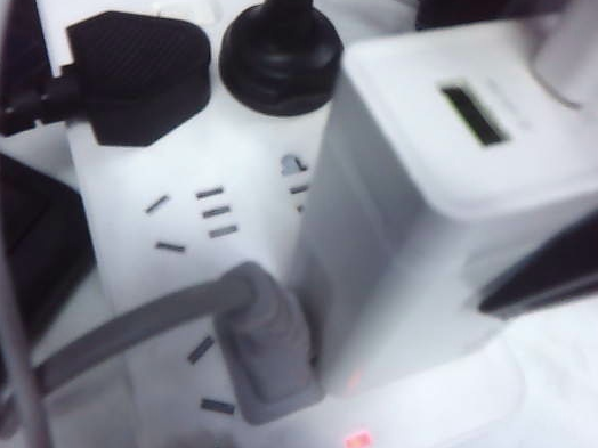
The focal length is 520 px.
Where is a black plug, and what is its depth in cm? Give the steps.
Location: (137, 73)
Edge pixels: (100, 142), (114, 11)
Span in pixels = √((114 − 100)² + (142 − 11)²) = 132 px
True span ≈ 3.6 cm
Depth = focal length × true span / span in pixels = 520 × 3.6 / 132 = 14.2 cm
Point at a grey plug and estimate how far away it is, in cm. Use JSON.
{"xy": [263, 347], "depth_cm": 9.4}
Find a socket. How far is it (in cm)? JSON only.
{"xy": [216, 213], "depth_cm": 14.0}
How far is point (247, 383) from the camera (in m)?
0.115
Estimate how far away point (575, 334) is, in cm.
15.9
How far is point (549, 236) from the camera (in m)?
0.070
